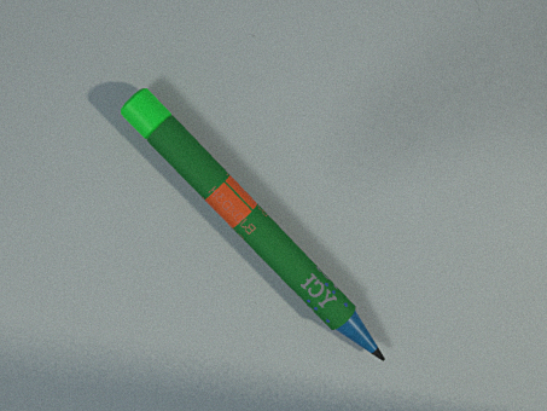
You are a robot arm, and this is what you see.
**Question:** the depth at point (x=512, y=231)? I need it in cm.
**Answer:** ~24 cm

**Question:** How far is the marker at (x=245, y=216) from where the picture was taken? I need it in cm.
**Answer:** ~23 cm

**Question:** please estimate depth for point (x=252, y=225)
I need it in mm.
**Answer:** ~226 mm

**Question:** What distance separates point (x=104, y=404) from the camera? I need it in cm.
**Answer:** ~25 cm

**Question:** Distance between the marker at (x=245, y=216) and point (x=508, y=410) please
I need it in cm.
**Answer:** ~14 cm

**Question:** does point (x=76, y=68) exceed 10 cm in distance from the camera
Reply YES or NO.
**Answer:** YES

